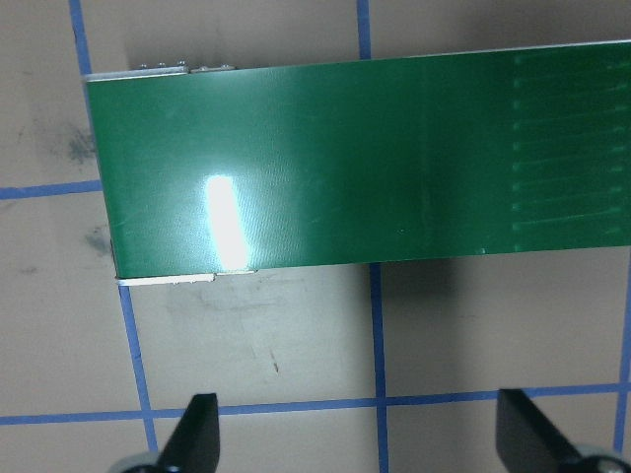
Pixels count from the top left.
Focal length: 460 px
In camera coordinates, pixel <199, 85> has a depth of 33.5 centimetres.
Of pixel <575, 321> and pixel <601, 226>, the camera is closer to pixel <601, 226>.
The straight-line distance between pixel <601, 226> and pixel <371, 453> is 31.1 centimetres.
